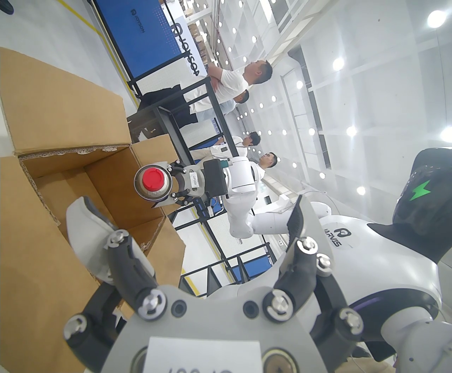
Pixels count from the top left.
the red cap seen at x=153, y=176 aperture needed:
0.035 m
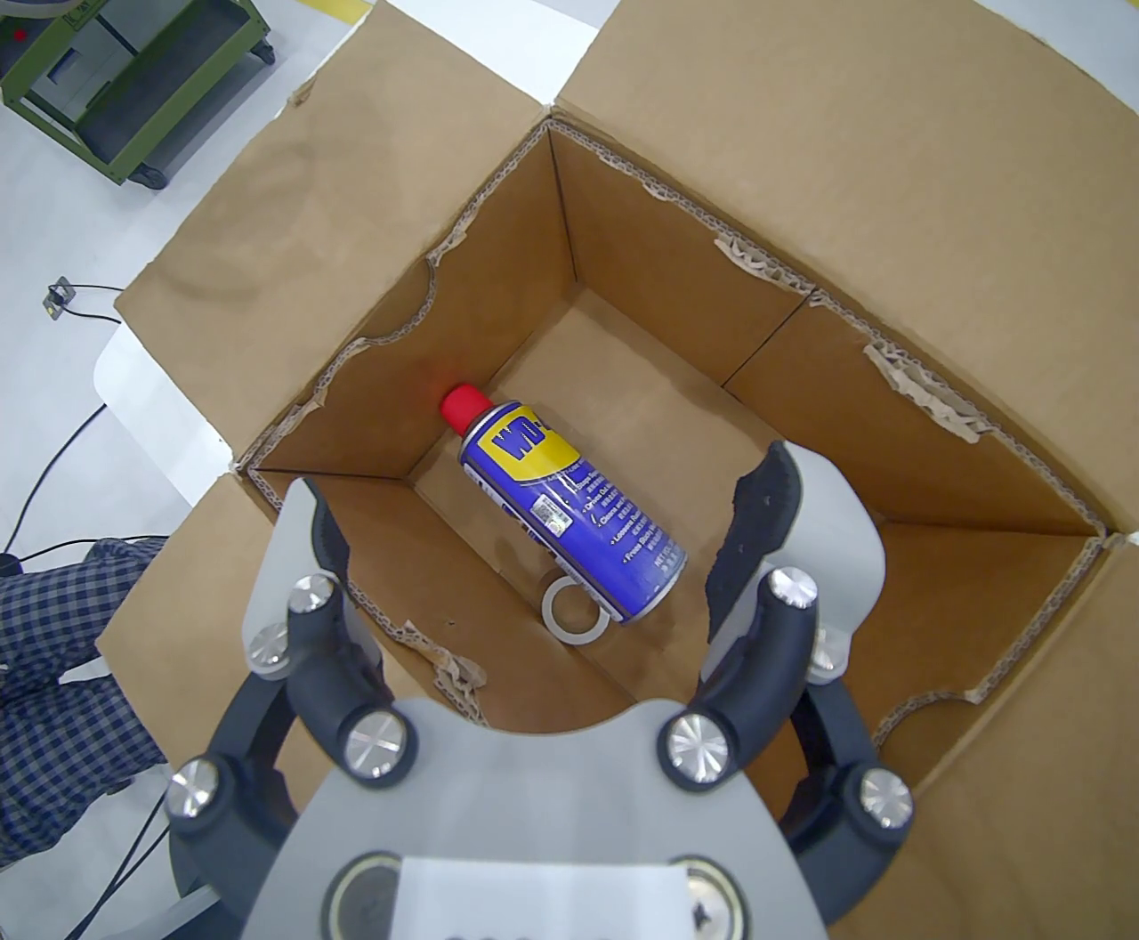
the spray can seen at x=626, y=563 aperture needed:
0.059 m
